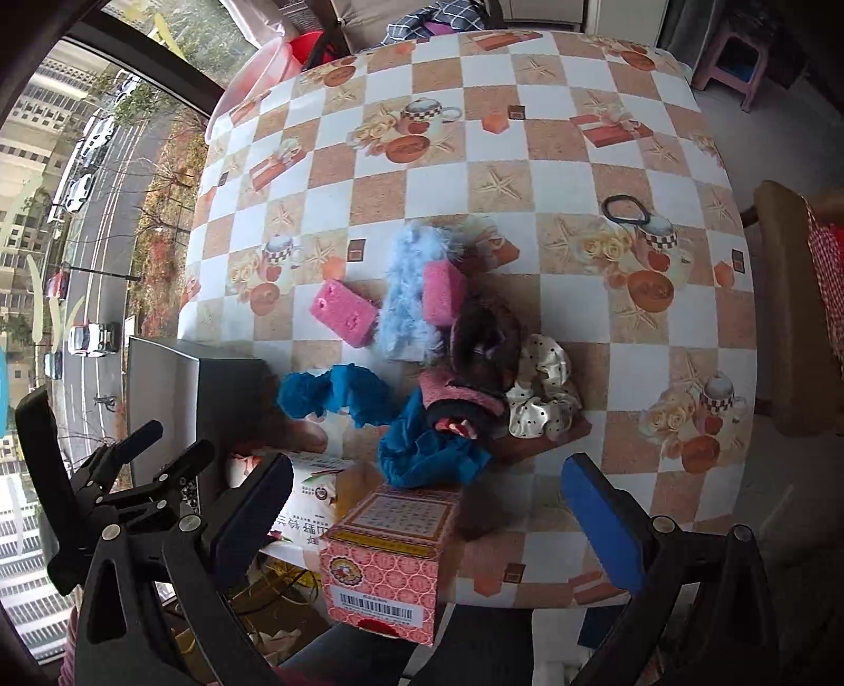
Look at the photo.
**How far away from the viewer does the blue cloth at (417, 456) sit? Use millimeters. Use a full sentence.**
Along the camera's viewing axis, the blue cloth at (417, 456) is 262 millimeters out.

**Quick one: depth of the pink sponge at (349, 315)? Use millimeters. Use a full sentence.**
The pink sponge at (349, 315) has a depth from the camera of 306 millimeters.

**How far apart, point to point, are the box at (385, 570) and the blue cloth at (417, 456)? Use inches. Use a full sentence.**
The direct distance between the box at (385, 570) and the blue cloth at (417, 456) works out to 4.4 inches.

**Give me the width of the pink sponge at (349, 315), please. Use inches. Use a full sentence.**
The real-world width of the pink sponge at (349, 315) is close to 1.7 inches.

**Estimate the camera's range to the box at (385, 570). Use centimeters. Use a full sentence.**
Relative to the camera, the box at (385, 570) sits at a depth of 16.0 centimeters.

